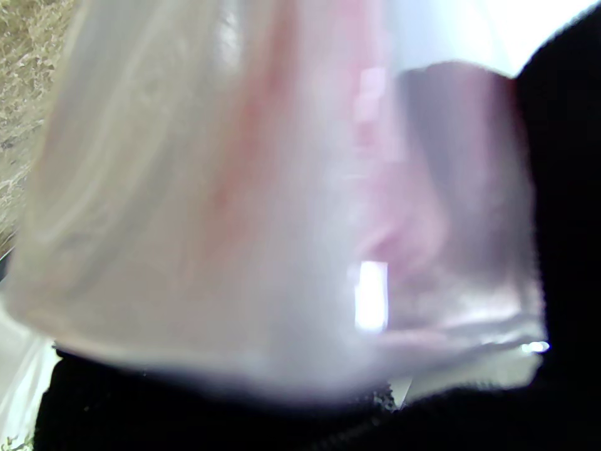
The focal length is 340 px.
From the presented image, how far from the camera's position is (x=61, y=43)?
20.4cm

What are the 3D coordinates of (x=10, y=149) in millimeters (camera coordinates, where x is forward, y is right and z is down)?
(244, -222, -58)

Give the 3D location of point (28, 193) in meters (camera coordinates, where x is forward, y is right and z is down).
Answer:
(0.318, -0.270, -0.032)

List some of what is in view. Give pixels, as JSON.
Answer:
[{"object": "bottle", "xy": [274, 200]}]

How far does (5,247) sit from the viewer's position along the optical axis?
373mm

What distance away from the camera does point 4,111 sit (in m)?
0.21

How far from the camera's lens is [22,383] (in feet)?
1.43

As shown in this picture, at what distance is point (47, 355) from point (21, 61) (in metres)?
0.43

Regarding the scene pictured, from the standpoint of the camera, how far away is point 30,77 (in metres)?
0.20

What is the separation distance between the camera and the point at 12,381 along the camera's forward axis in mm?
430

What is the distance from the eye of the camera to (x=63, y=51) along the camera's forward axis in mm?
212

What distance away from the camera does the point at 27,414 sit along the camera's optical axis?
43.2cm
